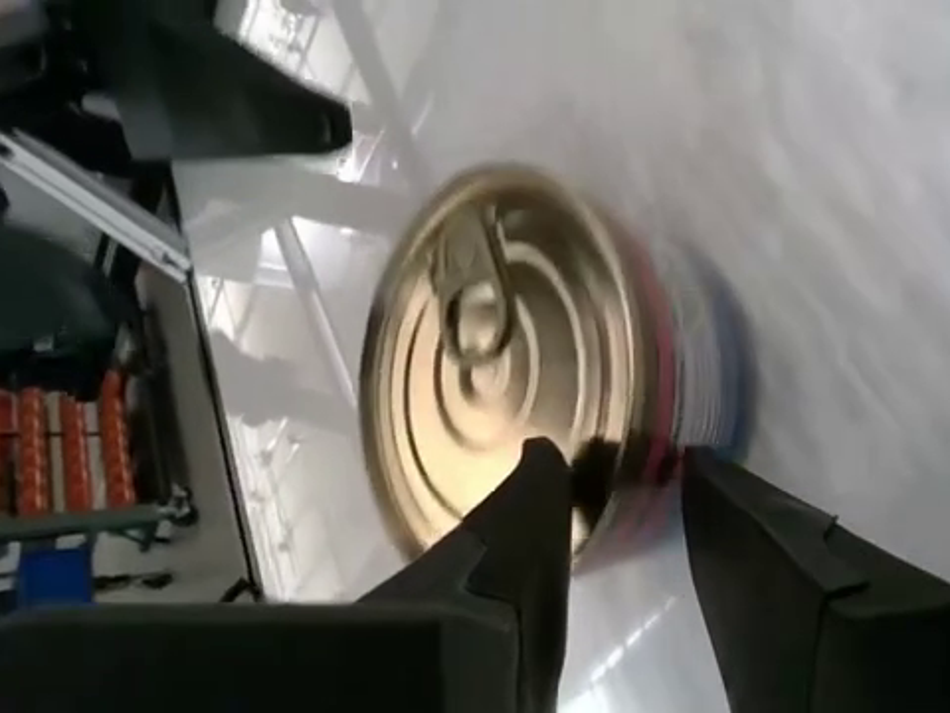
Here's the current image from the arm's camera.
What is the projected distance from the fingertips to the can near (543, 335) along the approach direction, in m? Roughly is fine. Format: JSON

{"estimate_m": 0.02}

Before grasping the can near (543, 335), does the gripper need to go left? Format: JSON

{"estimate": true}

